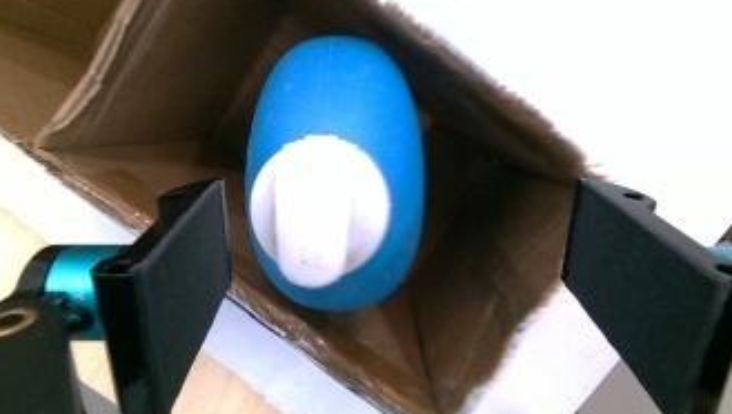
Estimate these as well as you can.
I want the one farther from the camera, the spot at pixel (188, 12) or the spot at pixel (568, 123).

spot at pixel (568, 123)

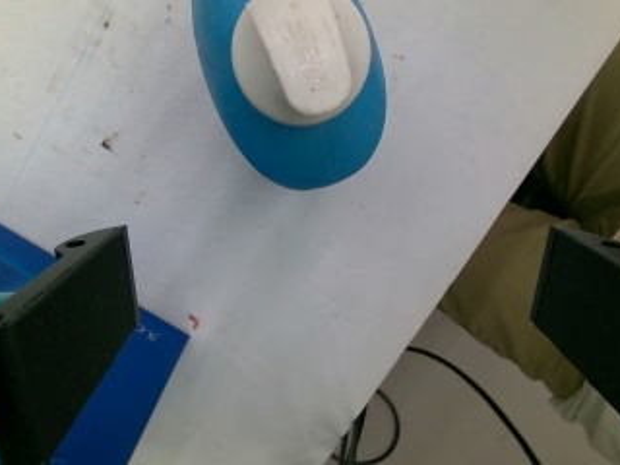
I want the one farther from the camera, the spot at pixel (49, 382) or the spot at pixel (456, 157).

spot at pixel (456, 157)

